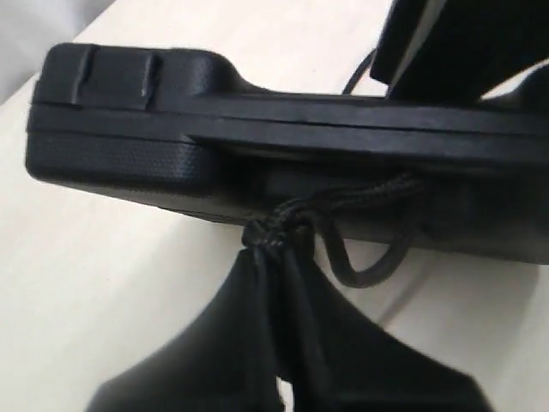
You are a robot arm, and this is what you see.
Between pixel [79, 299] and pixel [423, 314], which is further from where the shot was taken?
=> Pixel [79, 299].
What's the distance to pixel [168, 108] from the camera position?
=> 13.1 cm.
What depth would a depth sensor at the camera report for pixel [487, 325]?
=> 28.9 cm.
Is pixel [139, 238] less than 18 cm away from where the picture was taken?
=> No.
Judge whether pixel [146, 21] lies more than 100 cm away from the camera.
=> No.
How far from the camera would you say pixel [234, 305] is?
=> 8.4 cm.
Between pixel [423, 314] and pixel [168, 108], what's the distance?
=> 24.8 cm.
